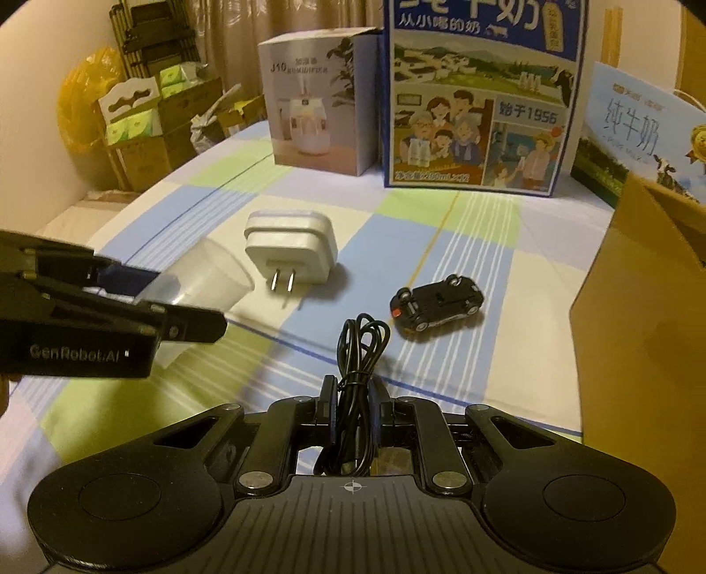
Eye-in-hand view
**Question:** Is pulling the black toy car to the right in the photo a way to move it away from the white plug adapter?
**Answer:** yes

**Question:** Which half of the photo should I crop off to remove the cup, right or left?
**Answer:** left

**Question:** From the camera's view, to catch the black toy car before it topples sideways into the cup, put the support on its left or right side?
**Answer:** left

